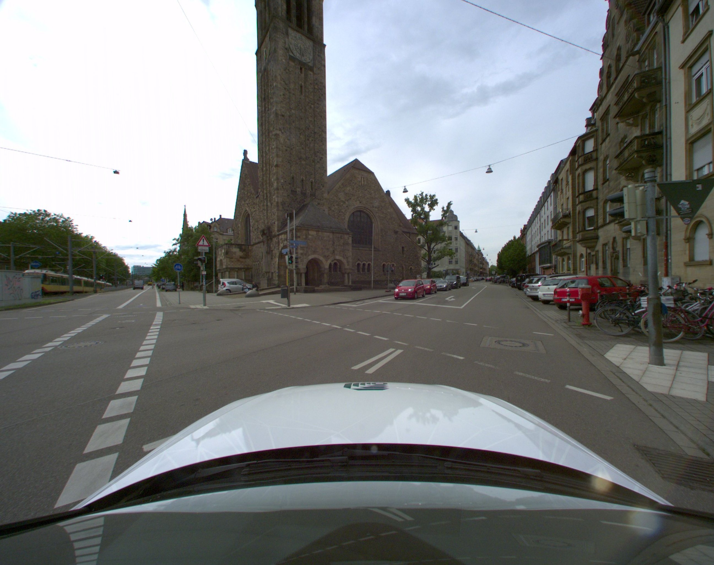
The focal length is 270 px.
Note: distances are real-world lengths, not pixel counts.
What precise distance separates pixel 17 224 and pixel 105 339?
94.1 meters

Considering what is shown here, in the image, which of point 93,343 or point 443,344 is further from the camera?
point 93,343

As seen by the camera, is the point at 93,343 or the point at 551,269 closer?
the point at 93,343

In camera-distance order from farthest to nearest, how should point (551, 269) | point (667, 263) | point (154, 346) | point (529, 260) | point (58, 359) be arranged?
point (529, 260), point (551, 269), point (667, 263), point (154, 346), point (58, 359)

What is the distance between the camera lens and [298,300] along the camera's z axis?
20.4m

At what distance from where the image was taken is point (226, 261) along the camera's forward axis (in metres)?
37.8

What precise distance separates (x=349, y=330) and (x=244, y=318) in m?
5.54

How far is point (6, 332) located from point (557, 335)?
639 inches

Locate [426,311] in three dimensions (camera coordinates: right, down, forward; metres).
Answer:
(2.99, 1.40, 12.43)

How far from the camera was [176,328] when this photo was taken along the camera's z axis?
29.2 feet

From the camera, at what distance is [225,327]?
891 cm

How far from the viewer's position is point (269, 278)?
3341cm

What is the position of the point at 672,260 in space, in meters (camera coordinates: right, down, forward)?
(16.40, -1.05, 14.11)

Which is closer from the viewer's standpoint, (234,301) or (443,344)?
(443,344)

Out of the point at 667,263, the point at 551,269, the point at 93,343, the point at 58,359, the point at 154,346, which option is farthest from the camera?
the point at 551,269

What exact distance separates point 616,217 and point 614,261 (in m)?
23.1

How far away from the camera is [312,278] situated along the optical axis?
115 ft

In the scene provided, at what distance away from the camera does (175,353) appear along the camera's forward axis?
5.64 m

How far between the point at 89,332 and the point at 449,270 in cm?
7163

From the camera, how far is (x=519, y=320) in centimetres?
960

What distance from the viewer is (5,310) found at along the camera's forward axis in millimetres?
14308

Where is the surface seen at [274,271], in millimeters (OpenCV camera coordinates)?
(-10632, -1169, 32566)

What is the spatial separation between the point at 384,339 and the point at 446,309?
735cm
